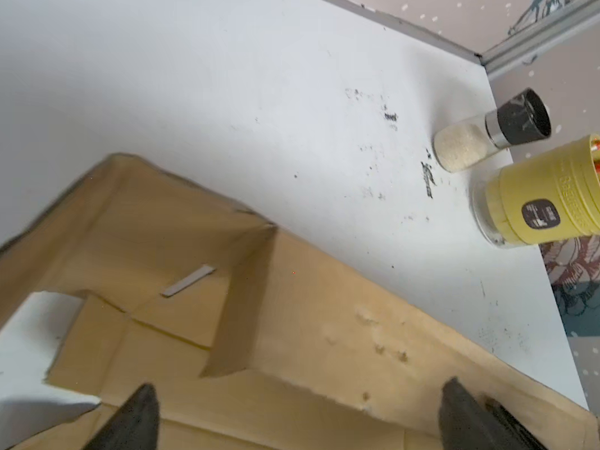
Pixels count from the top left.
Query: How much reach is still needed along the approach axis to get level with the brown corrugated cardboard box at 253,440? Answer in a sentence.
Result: The along-axis distance from the fingertips to the brown corrugated cardboard box at 253,440 works out to 106 mm.
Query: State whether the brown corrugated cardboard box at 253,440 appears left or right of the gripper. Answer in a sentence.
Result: To grasp the brown corrugated cardboard box at 253,440, the jaws have to slide left.
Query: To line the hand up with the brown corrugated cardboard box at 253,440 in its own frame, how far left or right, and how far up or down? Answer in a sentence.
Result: The alignment correction needed for the brown corrugated cardboard box at 253,440 in the end effector's frame is 30 mm to the left and 190 mm down.
